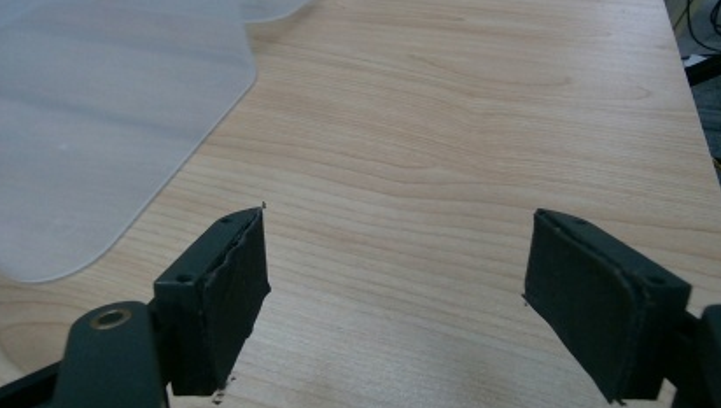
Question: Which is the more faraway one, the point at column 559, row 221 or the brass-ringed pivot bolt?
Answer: The point at column 559, row 221

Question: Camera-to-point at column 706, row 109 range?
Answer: 90 cm

